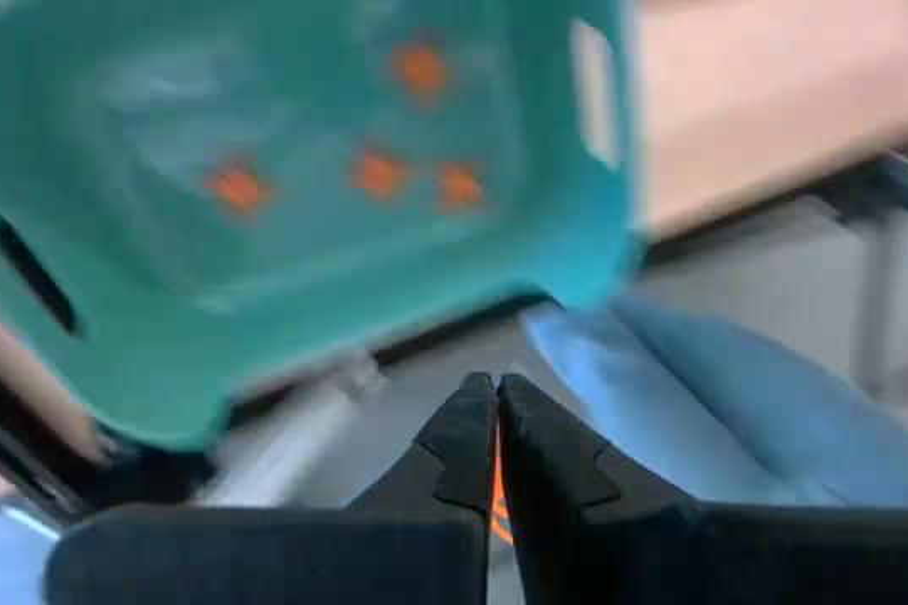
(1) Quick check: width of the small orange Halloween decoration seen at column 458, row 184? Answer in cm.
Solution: I'd say 2.0 centimeters.
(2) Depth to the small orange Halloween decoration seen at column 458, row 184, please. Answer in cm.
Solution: The small orange Halloween decoration seen at column 458, row 184 sits about 25.2 centimeters away.
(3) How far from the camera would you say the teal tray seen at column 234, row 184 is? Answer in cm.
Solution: The camera is 23.0 centimeters from the teal tray seen at column 234, row 184.
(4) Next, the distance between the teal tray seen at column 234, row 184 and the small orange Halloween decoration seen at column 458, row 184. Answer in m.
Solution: Close to 0.098 meters.
